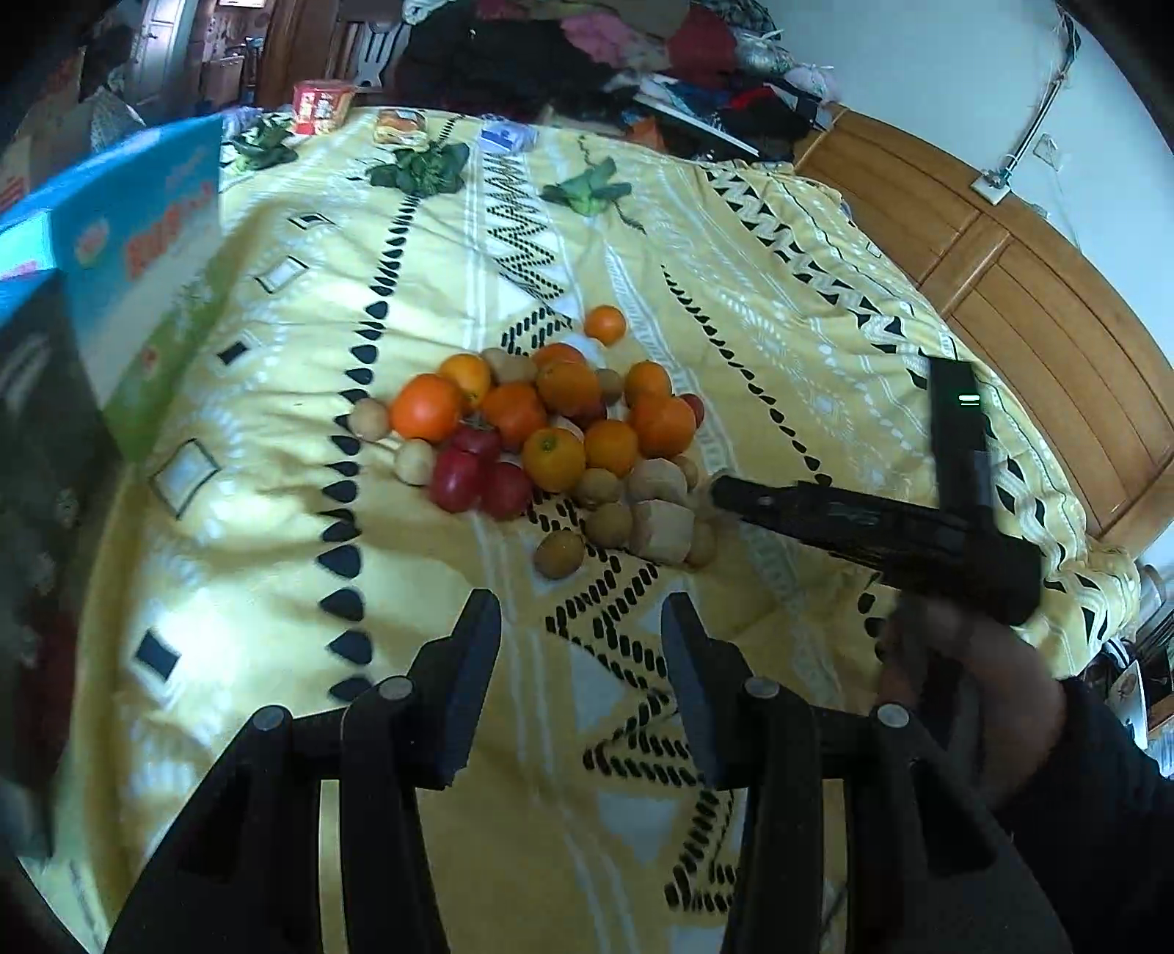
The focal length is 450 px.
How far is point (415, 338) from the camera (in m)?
0.28
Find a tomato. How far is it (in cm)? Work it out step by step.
Pixel: (458, 478)
Edge pixels: (448, 511), (466, 451)
Size in pixels = √((466 - 448)² + (511 - 451)²) = 63 px
Real size ≈ 3.1 cm
Distance = focal length × real size / size in pixels = 450 × 3.1 / 63 = 22.1 cm
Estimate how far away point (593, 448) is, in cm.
26.2
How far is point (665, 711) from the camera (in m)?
0.18
